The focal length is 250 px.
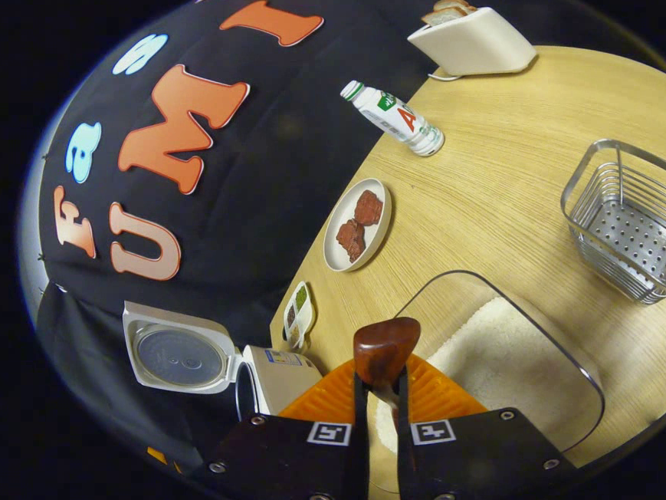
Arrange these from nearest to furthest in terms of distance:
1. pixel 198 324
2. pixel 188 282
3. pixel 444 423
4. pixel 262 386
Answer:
1. pixel 444 423
2. pixel 262 386
3. pixel 198 324
4. pixel 188 282

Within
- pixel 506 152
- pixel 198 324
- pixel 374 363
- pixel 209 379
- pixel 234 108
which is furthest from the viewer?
pixel 234 108

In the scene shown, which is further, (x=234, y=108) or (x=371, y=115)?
(x=234, y=108)

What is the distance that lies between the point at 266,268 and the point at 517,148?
2.753 feet

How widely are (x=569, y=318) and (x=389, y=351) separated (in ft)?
0.60

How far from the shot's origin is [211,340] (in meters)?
0.40

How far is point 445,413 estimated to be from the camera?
0.07 m

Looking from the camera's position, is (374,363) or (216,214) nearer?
(374,363)

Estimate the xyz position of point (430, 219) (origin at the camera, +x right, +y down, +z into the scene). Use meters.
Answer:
(0.143, -0.052, 0.341)

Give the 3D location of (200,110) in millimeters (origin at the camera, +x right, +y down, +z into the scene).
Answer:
(-377, -407, 476)

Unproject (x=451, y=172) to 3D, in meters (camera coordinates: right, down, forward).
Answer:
(0.178, -0.137, 0.329)

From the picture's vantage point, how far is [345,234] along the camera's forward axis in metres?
0.53

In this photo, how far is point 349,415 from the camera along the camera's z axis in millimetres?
73

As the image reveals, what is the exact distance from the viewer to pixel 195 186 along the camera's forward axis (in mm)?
613

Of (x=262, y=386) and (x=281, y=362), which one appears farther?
(x=281, y=362)

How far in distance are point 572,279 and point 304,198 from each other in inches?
27.60

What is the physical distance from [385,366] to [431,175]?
36.8cm

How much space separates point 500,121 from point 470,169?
0.11 meters

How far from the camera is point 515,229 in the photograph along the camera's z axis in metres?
0.21

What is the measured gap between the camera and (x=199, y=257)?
768mm

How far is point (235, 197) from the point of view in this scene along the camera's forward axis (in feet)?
2.21

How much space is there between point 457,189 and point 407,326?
29.1 cm

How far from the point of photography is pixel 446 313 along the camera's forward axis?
26.2cm
